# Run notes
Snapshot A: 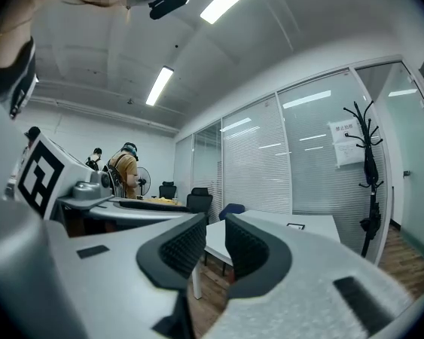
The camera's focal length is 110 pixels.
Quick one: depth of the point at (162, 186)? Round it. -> 3.3 m
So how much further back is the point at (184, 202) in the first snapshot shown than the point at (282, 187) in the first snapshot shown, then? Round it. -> 1.8 m
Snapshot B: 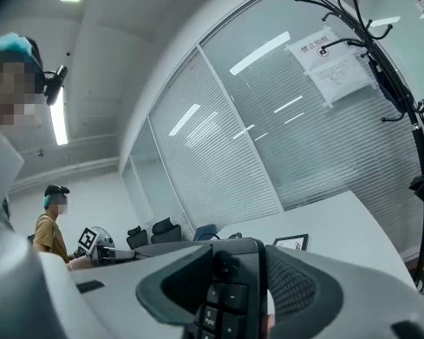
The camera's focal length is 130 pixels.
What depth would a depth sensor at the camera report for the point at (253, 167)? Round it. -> 0.9 m
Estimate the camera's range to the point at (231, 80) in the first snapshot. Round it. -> 2.0 m
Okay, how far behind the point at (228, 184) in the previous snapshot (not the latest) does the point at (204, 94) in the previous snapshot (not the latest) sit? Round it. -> 0.8 m
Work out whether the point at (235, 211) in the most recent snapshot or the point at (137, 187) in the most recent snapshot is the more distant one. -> the point at (137, 187) in the most recent snapshot
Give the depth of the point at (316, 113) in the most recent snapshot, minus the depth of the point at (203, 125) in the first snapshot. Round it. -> -2.0 m
